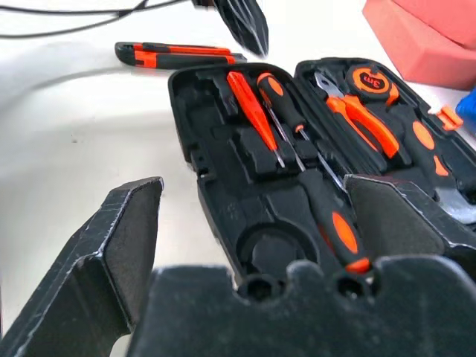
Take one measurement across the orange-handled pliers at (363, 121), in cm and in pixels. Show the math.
Actual size ≈ 12.2 cm
Opposite edges: (314, 75), (397, 153)
Apparent size = √((397 - 314)² + (153 - 75)²) = 114 px
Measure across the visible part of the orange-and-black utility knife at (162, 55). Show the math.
Actual size ≈ 14.5 cm
Opposite edges: (115, 53), (245, 61)
Apparent size = √((245 - 115)² + (61 - 53)²) = 130 px
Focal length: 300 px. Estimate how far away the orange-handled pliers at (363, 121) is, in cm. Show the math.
Depth = focal length · actual size / apparent size = 300 · 12.2 / 114 = 32.1 cm
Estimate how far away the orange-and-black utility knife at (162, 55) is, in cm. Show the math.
Depth = focal length · actual size / apparent size = 300 · 14.5 / 130 = 33.5 cm
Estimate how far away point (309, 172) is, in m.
0.243
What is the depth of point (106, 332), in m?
0.062
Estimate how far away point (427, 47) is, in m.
0.381
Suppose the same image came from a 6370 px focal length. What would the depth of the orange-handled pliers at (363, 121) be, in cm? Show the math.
Depth = focal length · actual size / apparent size = 6370 · 12.2 / 114 = 681.7 cm
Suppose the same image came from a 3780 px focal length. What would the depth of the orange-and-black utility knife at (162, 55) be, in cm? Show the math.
Depth = focal length · actual size / apparent size = 3780 · 14.5 / 130 = 421.6 cm
